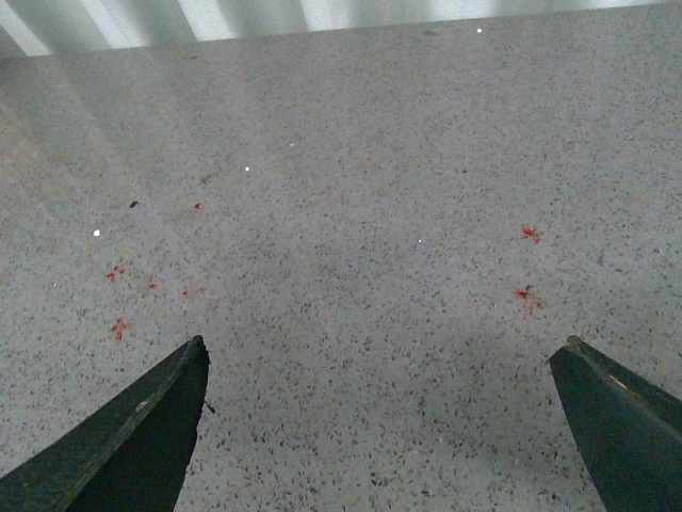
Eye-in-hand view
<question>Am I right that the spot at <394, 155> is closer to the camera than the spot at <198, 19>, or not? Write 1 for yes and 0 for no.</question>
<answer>1</answer>
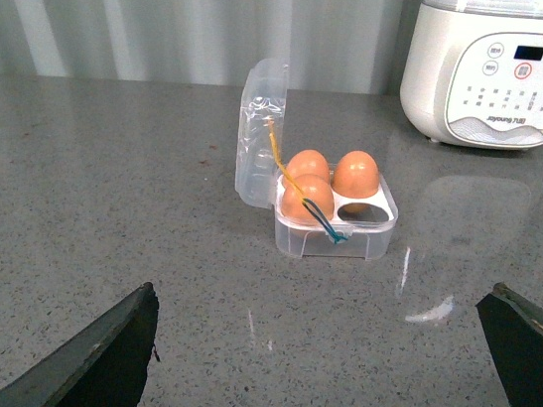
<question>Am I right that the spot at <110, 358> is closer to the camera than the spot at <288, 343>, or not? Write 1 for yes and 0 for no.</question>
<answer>1</answer>
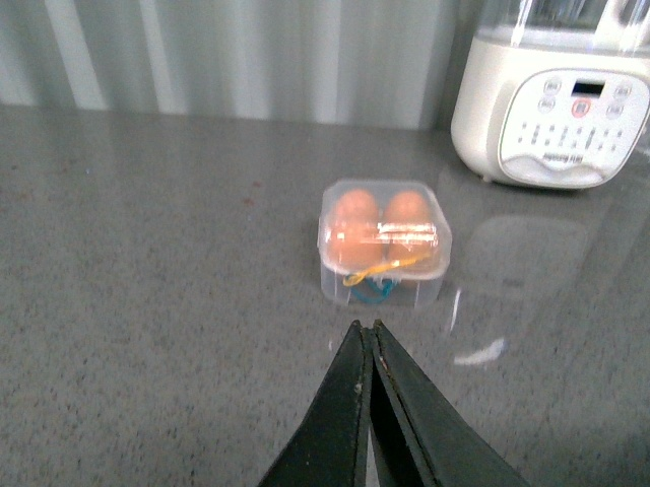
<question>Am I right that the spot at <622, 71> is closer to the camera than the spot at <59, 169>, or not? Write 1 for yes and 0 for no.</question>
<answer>1</answer>
